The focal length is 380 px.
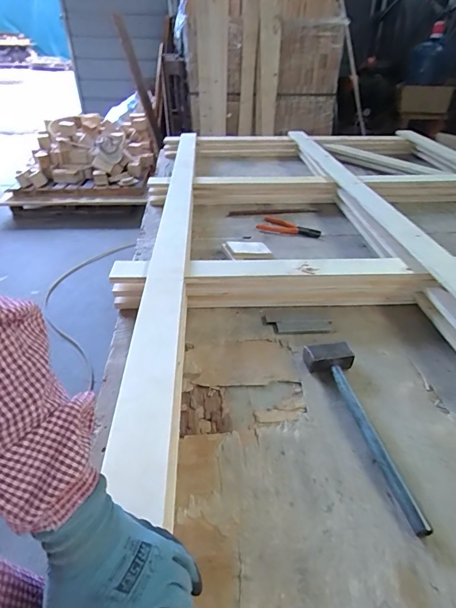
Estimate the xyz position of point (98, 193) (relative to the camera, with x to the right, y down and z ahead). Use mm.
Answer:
(-868, -737, 2525)

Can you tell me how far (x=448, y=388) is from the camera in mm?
636

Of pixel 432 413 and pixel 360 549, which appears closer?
pixel 360 549

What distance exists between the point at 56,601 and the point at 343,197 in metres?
1.220

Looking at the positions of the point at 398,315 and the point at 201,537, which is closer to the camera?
the point at 201,537

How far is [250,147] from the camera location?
182.1 cm

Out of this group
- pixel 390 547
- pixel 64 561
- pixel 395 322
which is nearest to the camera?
pixel 64 561

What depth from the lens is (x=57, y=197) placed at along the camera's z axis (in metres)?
2.542

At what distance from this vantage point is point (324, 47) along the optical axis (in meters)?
2.297

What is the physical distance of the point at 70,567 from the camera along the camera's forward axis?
0.288m

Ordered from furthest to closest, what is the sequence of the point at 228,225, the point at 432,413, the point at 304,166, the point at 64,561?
1. the point at 304,166
2. the point at 228,225
3. the point at 432,413
4. the point at 64,561

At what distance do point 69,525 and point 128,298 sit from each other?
1.730 ft

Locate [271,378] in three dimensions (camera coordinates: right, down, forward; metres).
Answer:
(0.074, 0.128, 0.649)

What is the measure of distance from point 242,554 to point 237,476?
0.309ft

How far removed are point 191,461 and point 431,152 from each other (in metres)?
1.763

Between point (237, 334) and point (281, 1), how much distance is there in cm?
207.9

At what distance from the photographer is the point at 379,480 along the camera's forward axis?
0.501 metres

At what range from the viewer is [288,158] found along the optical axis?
1720mm

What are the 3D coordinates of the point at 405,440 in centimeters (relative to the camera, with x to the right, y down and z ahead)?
(26.1, 20.1, 55.5)

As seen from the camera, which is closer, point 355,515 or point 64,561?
point 64,561

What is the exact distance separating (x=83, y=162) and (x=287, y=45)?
153.5cm

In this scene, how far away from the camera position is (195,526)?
45.3 centimetres

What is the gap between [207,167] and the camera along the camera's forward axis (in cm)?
165.8
